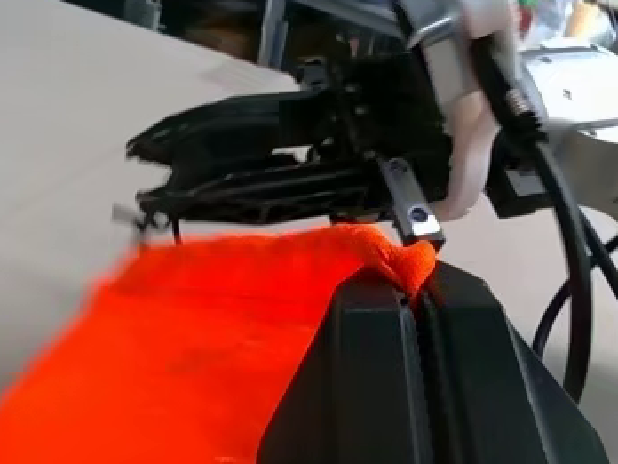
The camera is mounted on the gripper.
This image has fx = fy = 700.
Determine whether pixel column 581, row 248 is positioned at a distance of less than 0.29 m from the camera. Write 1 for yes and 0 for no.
1
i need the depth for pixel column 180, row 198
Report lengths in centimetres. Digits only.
23.5
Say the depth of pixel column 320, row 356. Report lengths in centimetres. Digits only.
7.3
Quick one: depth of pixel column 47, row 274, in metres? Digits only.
0.333
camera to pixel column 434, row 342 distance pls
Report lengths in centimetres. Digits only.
7.2
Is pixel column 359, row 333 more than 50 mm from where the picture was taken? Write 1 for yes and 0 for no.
1
